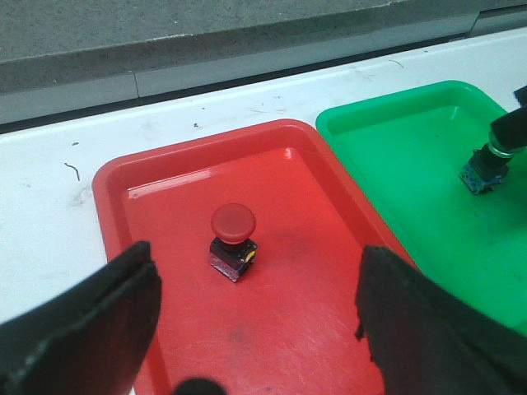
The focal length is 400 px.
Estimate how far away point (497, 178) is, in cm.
46.3
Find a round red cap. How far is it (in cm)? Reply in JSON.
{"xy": [233, 222], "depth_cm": 33.8}
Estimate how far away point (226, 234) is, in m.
0.33
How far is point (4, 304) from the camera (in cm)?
35.9
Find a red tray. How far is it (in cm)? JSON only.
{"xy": [273, 332], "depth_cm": 35.6}
